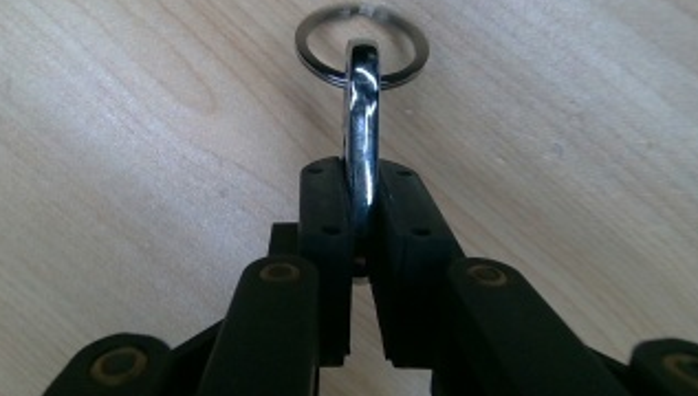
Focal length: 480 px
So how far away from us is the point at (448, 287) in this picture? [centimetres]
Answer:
I'd say 7.4 cm.
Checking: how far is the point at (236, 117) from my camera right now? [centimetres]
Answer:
Roughly 12.2 cm from the viewpoint.
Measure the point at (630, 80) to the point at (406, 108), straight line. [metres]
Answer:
It comes to 0.057 m.
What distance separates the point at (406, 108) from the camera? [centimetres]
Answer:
That's 12.3 cm.
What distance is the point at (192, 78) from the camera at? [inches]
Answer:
I'd estimate 4.7 in.
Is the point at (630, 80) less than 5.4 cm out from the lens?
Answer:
No
